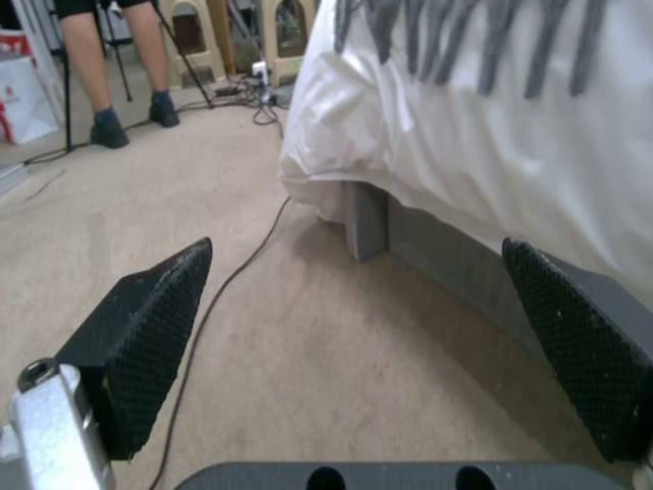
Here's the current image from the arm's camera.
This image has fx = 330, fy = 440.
Seen from the camera, of the surface at x=31, y=152 and the surface at x=311, y=108 the further one is the surface at x=31, y=152.
Measured from the camera, the surface at x=27, y=135 is 170 centimeters away.
The surface at x=326, y=52 is at a depth of 64 centimeters.
The distance between the lens and the surface at x=235, y=397 is 62 centimeters.
The z-distance from the camera to the surface at x=360, y=130 is 65 centimeters.
The distance between the lens and the surface at x=222, y=410 is 60 centimeters.
distance from the surface at x=222, y=410 to the surface at x=31, y=152 is roughly 168 centimeters
